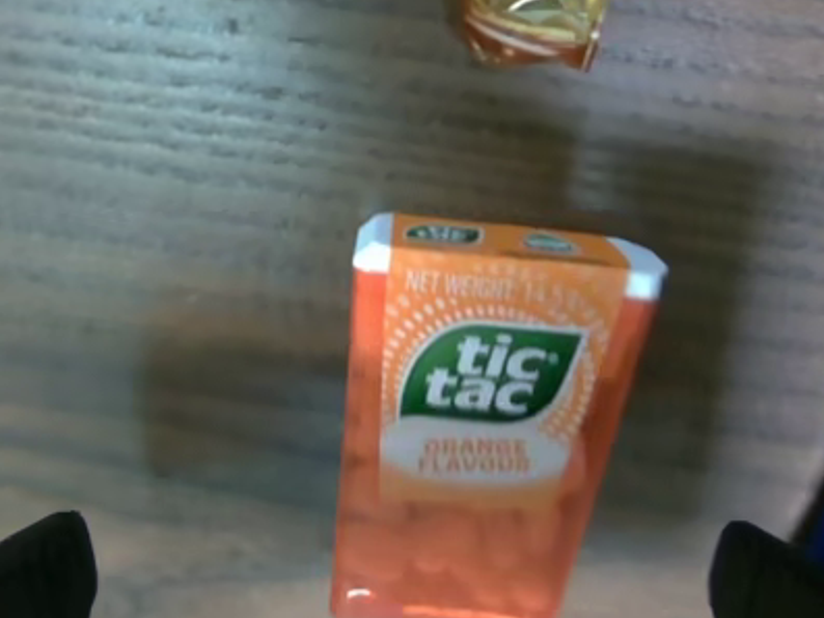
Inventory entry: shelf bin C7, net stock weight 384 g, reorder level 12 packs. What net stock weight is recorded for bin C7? The recorded net stock weight for bin C7 is 384 g.
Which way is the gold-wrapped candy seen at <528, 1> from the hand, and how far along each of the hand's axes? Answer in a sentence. Relative to the jaws and in their own frame, the gold-wrapped candy seen at <528, 1> is 1.5 cm right, 7.3 cm up and 1.7 cm forward.
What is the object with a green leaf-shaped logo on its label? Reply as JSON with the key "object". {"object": "box of Tic Tac mints"}
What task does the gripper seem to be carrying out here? Reaching to pick up a small item
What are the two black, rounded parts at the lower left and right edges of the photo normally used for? Gripping objects
